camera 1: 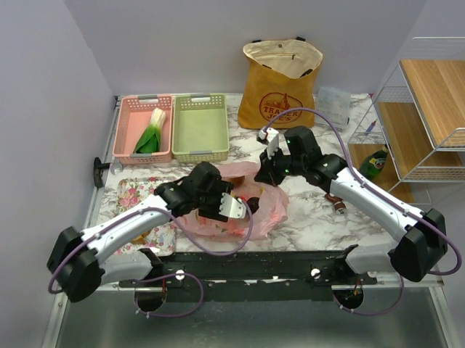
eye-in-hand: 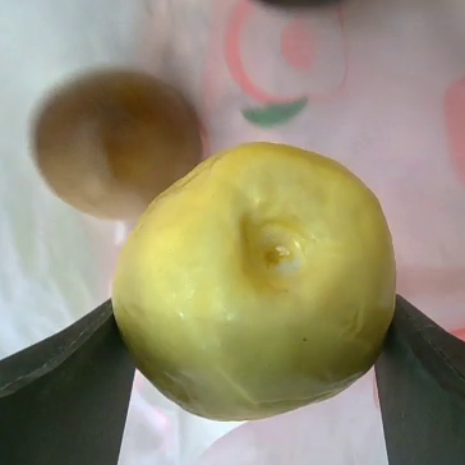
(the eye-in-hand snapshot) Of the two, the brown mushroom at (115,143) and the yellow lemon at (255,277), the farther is the brown mushroom.
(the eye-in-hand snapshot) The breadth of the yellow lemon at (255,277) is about 0.065 meters.
